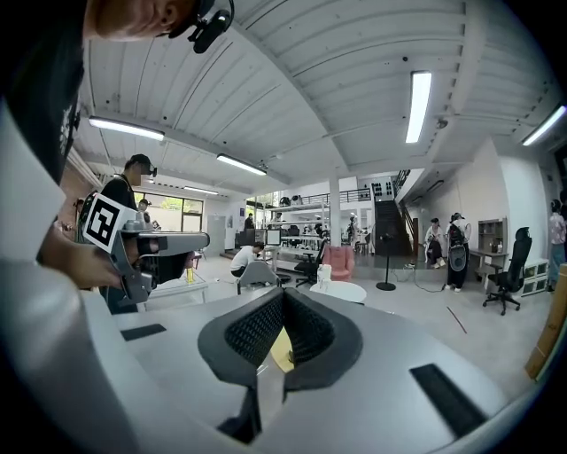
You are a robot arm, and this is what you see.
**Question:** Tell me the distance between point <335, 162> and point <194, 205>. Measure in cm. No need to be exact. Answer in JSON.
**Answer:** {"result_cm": 559}

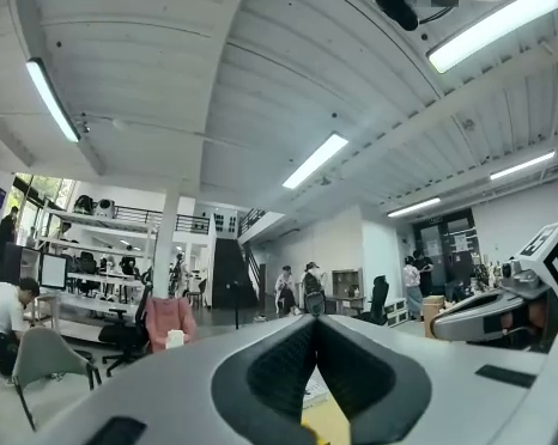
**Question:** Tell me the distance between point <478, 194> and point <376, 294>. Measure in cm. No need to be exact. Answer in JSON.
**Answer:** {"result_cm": 361}

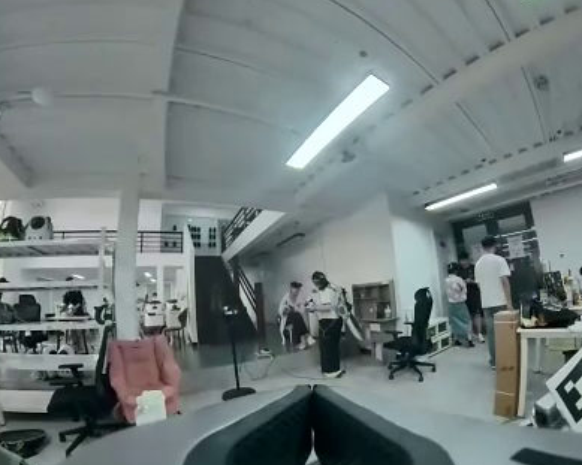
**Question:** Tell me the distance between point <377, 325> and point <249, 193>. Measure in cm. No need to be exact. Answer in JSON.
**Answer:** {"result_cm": 281}

